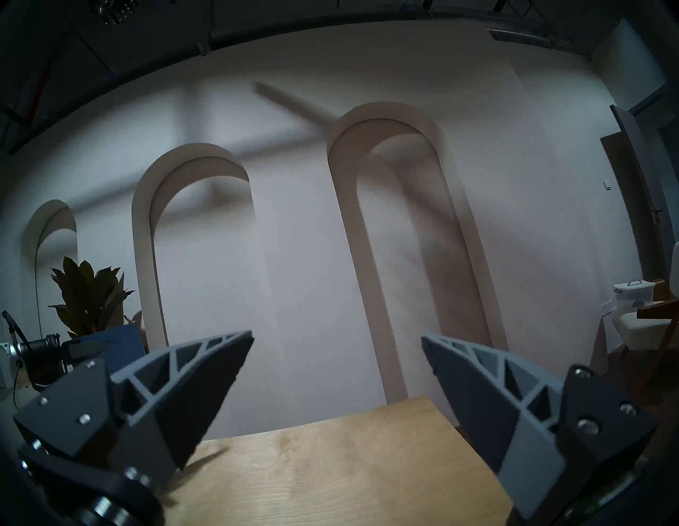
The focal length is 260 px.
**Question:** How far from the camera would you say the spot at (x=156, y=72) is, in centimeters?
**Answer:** 163.5 cm

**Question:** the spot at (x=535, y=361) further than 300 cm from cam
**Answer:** nope

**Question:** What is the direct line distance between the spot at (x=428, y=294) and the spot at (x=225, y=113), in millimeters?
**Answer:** 1788 mm

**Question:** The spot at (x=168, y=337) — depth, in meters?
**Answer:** 1.581 m

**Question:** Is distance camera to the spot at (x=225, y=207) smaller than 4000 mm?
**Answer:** yep

